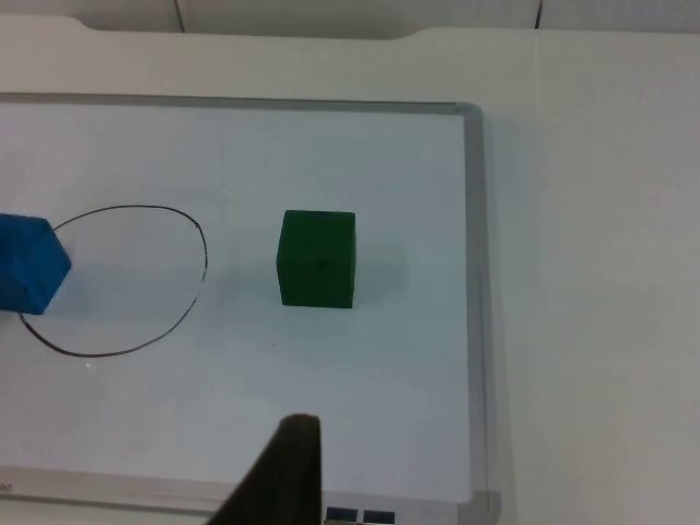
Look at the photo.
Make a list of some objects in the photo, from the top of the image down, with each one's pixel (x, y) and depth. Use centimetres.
green cube: [316, 252], 42.8 cm
blue block: [34, 263], 44.5 cm
whiteboard: [386, 381], 42.6 cm

